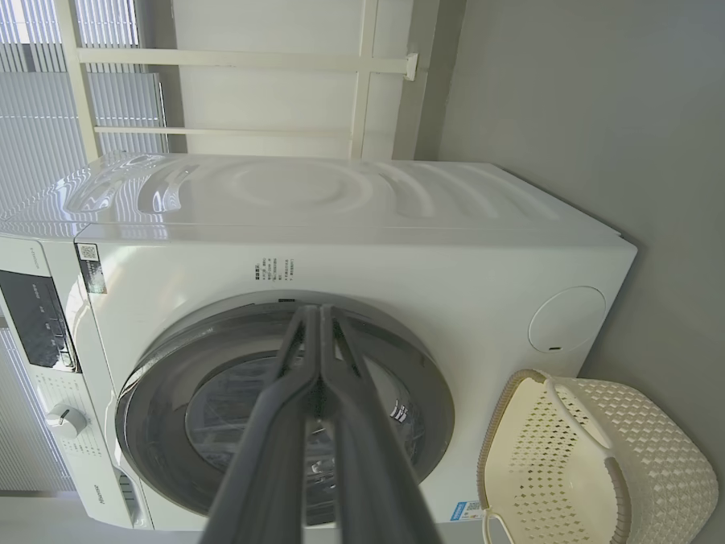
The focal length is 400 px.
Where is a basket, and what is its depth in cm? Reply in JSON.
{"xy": [587, 470], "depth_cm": 55.6}
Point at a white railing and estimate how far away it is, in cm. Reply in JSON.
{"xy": [359, 63], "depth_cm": 106.1}
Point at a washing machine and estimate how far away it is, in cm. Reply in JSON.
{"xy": [158, 263], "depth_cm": 43.2}
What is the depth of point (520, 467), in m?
0.58
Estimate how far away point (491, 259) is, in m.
0.46
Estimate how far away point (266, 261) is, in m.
0.44
